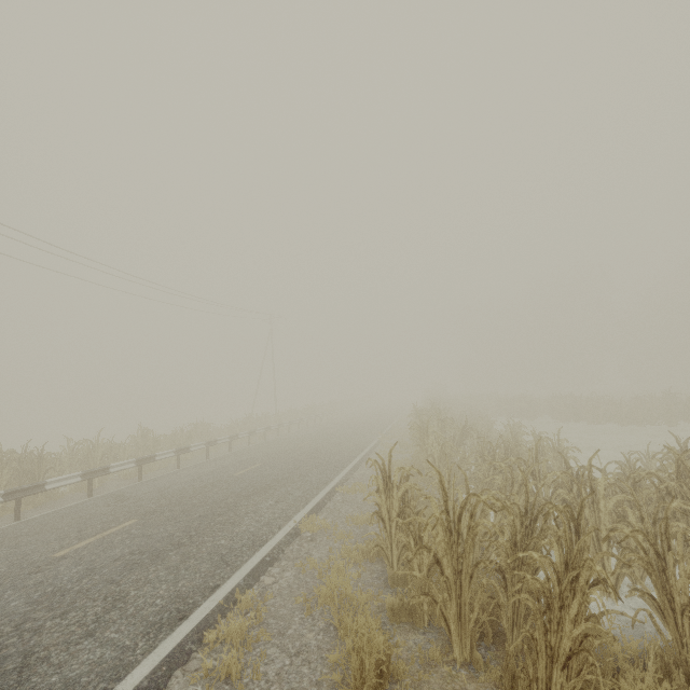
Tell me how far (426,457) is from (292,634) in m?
6.77

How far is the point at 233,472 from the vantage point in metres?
12.2

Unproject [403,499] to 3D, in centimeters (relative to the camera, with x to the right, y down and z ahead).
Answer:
(93, 244, 545)

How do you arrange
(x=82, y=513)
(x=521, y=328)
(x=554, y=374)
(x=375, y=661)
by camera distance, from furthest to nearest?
(x=521, y=328)
(x=554, y=374)
(x=82, y=513)
(x=375, y=661)

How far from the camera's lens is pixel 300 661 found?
146 inches

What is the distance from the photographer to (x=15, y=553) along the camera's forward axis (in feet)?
21.0

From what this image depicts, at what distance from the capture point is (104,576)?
533 centimetres

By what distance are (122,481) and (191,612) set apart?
11327 mm

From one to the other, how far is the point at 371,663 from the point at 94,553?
5.64 meters

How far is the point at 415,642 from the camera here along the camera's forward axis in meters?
3.88

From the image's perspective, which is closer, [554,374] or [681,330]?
[681,330]

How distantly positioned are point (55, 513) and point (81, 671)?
24.5ft

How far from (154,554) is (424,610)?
4.76 meters

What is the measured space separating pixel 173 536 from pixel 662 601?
24.3ft

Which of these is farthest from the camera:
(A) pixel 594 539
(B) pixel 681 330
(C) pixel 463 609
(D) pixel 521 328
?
(D) pixel 521 328

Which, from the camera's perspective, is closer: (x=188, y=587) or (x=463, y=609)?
(x=463, y=609)

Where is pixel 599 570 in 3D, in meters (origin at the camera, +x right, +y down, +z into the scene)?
(2.09, 1.85, 2.83)

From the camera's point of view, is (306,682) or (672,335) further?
(672,335)

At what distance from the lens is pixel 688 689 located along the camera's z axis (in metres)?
3.05

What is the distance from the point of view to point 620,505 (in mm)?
5641

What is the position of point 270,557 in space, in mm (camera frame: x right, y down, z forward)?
(-1289, 3662, 5934)
